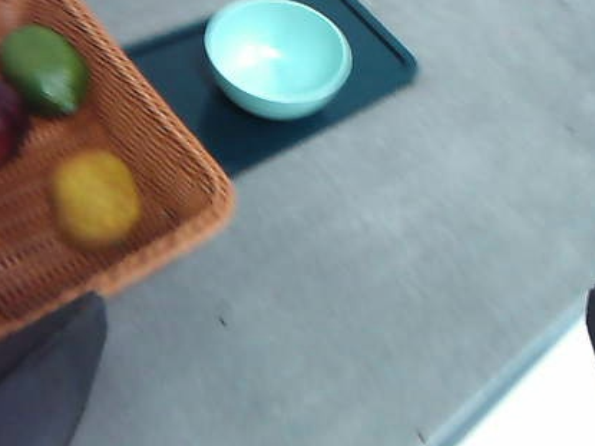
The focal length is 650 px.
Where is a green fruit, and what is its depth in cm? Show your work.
Position in the image: (40, 63)
Opposite edges: (15, 31), (76, 109)
Size in pixels = sqrt((76 - 15)^2 + (109 - 31)^2) = 99 px
Real size: about 7.3 cm
Depth = focal length * real size / size in pixels = 650 * 7.3 / 99 = 47.9 cm
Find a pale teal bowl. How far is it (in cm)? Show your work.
Position in the image: (278, 56)
Opposite edges: (226, 6), (325, 104)
Size in pixels = sqrt((325 - 226)^2 + (104 - 6)^2) = 139 px
Real size: about 12.2 cm
Depth = focal length * real size / size in pixels = 650 * 12.2 / 139 = 57.1 cm
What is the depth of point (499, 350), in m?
0.49
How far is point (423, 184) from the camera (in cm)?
57.1
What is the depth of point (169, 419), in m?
0.42
